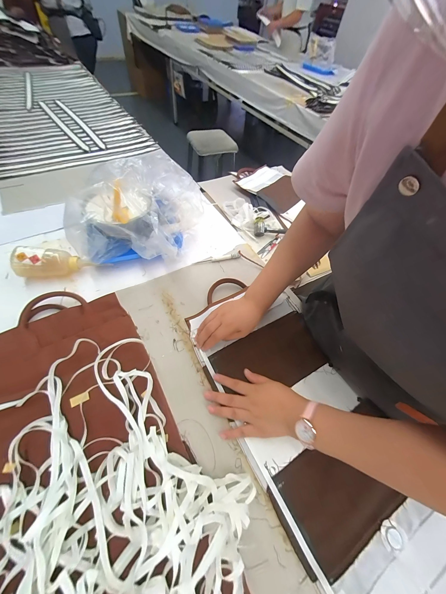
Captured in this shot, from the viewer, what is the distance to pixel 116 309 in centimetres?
45.5

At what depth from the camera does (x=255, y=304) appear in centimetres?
41.8

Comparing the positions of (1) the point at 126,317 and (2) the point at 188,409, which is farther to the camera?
(1) the point at 126,317

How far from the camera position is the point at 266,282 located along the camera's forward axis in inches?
16.62

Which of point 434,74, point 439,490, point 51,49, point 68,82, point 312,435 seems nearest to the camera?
point 434,74

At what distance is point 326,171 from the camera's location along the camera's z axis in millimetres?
240

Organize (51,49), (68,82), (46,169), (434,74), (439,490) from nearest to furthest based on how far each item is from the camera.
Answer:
(434,74), (439,490), (46,169), (68,82), (51,49)

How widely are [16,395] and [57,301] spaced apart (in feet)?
0.589

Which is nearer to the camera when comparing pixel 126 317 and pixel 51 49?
pixel 126 317

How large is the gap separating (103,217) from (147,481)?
0.491 m

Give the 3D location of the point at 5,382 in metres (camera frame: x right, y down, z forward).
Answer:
(-0.361, 0.142, 0.358)

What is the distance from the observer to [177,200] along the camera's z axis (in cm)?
50.1

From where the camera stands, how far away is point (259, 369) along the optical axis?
0.419 metres

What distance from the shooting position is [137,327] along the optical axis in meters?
0.448

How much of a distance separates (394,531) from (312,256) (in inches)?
16.75

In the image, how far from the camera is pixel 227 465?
33.8 cm

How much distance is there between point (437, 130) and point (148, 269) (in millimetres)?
508

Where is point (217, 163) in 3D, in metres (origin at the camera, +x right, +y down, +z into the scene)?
(-0.045, -1.101, 1.780)

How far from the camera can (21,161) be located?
76.2cm

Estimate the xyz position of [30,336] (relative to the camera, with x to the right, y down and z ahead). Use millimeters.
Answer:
(-355, 73, 398)

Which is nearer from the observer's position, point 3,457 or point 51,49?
point 3,457

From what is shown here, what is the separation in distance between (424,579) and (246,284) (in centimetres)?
50.6

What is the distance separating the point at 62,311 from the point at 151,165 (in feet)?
1.325
